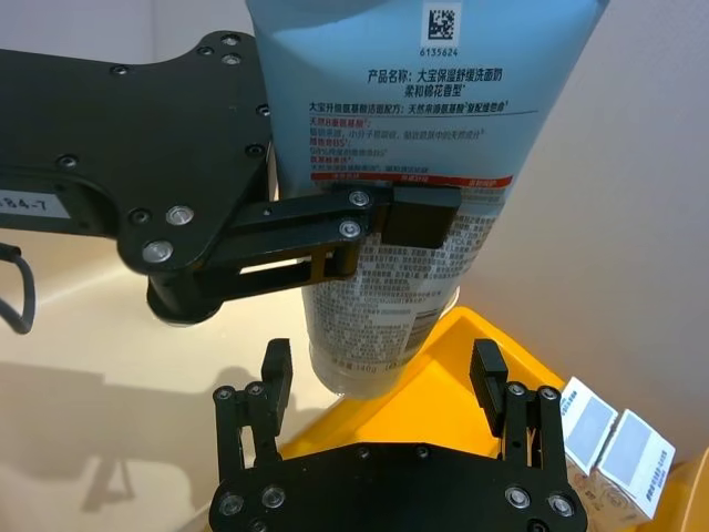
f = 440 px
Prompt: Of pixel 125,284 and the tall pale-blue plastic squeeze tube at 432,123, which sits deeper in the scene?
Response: Pixel 125,284

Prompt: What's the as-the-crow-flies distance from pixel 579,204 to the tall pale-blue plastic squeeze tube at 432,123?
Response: 24.3 centimetres

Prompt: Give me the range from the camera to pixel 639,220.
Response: 27.5 centimetres

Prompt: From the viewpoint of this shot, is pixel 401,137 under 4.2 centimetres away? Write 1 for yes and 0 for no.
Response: 0

